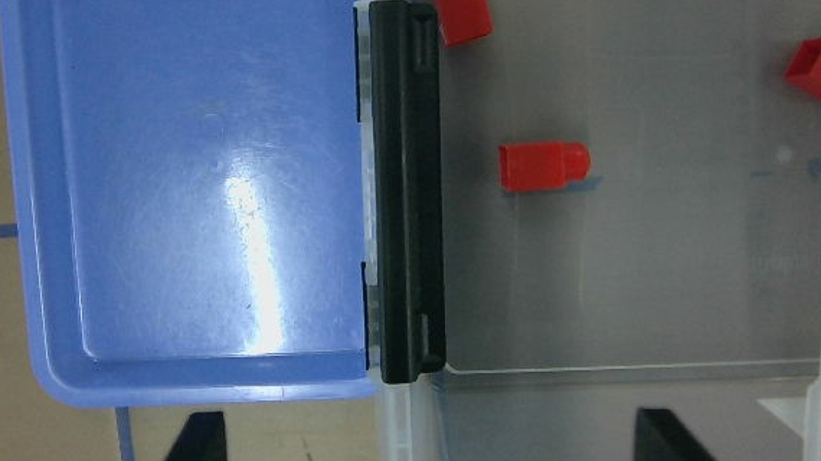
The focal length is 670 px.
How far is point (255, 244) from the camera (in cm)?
48.6
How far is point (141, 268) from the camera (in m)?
0.487
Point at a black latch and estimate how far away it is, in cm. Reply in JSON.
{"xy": [402, 26], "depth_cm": 30.3}
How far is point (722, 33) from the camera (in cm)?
47.1
